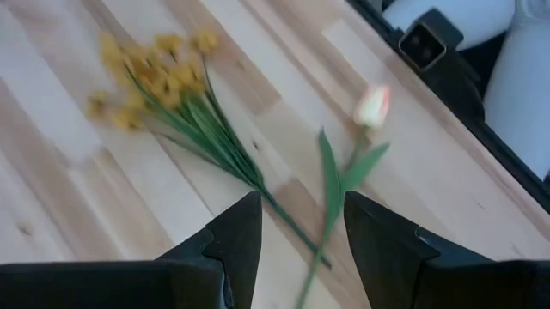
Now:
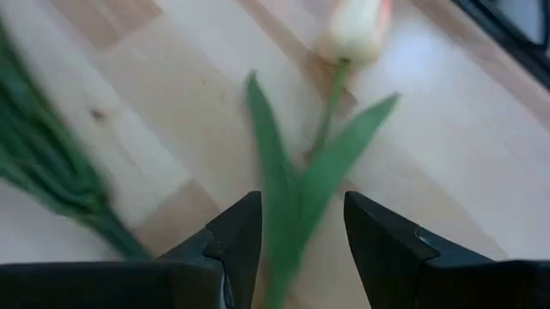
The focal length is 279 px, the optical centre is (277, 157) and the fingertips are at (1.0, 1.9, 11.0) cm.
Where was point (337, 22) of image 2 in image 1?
[361, 108]
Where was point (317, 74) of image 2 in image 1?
[352, 129]
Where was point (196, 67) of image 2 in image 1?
[296, 124]
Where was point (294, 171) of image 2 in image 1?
[339, 174]
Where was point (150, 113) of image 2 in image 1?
[278, 147]
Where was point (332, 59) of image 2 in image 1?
[359, 125]
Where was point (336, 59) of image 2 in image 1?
[361, 125]
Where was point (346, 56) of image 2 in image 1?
[366, 124]
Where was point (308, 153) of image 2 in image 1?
[346, 166]
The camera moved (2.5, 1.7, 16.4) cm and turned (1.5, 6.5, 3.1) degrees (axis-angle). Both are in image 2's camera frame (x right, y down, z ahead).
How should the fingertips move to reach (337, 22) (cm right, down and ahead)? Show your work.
Match in image 1: (361, 108)
Lens distortion: small
Without the rotation = (361, 108) rotated by (-1.5, -6.5, -3.1) degrees = (325, 113)
Parallax in y = 113 - 22 = 91 px
Pixels from centre = 113 - 157 = -44 px
Depth = (focal length * move down - pixels from centre * move ahead) / parallax = (279 * 1.7 - (-44) * 16.4) / 91 = (474.3 - (-721.6)) / 91 = 1195.9 / 91 = 13.1 cm
Right of the camera = (x - centre x) * depth / focal length = (337 - 277) * 13.1 / 279 = 2.8 cm
Down from the camera = (y - centre y) * depth / focal length = (22 - 157) * 13.1 / 279 = -6.3 cm
Offset = (right, down, depth) - fingertips = (2.8, -6.3, 13.1) - (1.0, 1.9, 11.0) = (1.8, -8.2, 2.1) cm
Between the fingers? no
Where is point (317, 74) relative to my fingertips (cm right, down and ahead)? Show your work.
Match in image 1: (352, 129)
Lens distortion: small
Without the rotation = (352, 129) rotated by (-1.5, -6.5, -3.1) degrees = (317, 134)
Parallax in y = 134 - 74 = 60 px
Pixels from centre = 134 - 157 = -23 px
Depth = (focal length * move down - pixels from centre * move ahead) / parallax = (279 * 1.7 - (-23) * 16.4) / 60 = (474.3 - (-377.2)) / 60 = 851.5 / 60 = 14.2 cm
Right of the camera = (x - centre x) * depth / focal length = (317 - 277) * 14.2 / 279 = 2.0 cm
Down from the camera = (y - centre y) * depth / focal length = (74 - 157) * 14.2 / 279 = -4.2 cm
Offset = (right, down, depth) - fingertips = (2.0, -4.2, 14.2) - (1.0, 1.9, 11.0) = (1.0, -6.1, 3.2) cm
Between the fingers? no
